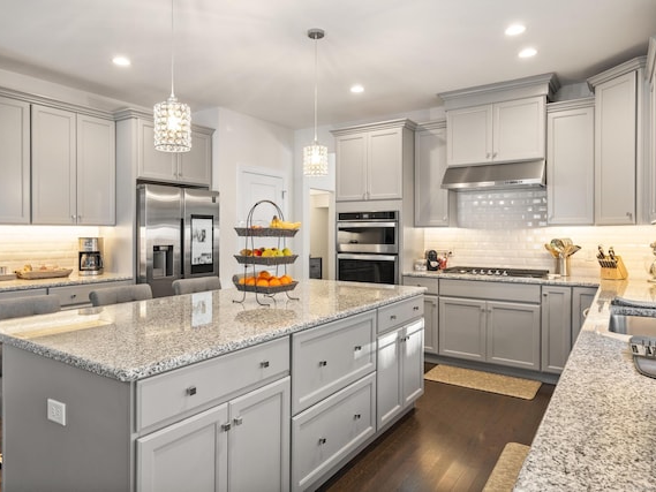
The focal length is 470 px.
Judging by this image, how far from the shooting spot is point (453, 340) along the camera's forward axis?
4515 millimetres

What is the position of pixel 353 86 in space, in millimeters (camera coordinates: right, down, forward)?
(240, -1512, 4451)

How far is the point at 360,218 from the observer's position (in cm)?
509

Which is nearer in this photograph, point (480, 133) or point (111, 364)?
point (111, 364)

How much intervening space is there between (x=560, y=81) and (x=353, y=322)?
329cm

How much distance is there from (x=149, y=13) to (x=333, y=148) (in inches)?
132

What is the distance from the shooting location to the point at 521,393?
3.83 metres

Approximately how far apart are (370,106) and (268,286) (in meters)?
3.30

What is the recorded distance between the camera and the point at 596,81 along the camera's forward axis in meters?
3.93

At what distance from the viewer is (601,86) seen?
3912 millimetres

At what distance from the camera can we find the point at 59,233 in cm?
441

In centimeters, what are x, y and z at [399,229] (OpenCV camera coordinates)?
(73, -17, 483)

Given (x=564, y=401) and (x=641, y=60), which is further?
(x=641, y=60)

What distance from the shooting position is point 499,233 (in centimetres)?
488

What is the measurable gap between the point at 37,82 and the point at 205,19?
2152mm

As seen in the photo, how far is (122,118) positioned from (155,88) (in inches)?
16.6

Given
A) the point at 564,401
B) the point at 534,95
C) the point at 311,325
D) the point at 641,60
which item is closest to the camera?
the point at 564,401

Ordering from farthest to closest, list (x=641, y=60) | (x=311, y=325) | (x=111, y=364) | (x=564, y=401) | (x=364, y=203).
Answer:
(x=364, y=203)
(x=641, y=60)
(x=311, y=325)
(x=111, y=364)
(x=564, y=401)

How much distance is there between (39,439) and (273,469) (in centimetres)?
90

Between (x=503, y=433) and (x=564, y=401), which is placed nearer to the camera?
(x=564, y=401)

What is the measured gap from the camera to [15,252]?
13.4ft

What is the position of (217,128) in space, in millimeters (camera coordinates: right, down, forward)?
(-1227, -1302, 5158)

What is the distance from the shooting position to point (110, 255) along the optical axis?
4593mm
